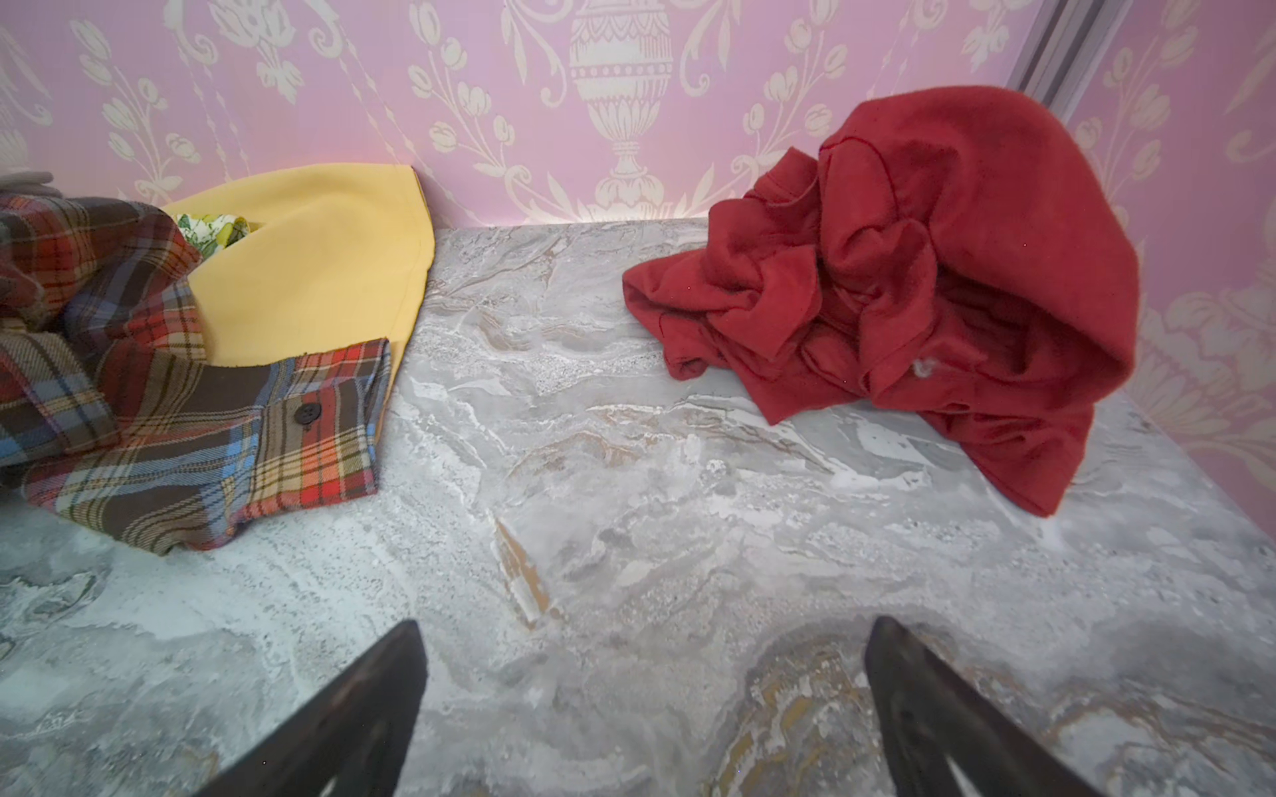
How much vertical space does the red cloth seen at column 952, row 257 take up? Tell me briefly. Its top is 12.6 centimetres up.
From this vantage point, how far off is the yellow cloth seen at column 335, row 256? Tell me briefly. About 35.1 centimetres from the camera.
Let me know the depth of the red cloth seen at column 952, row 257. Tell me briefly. Its depth is about 20.1 centimetres.
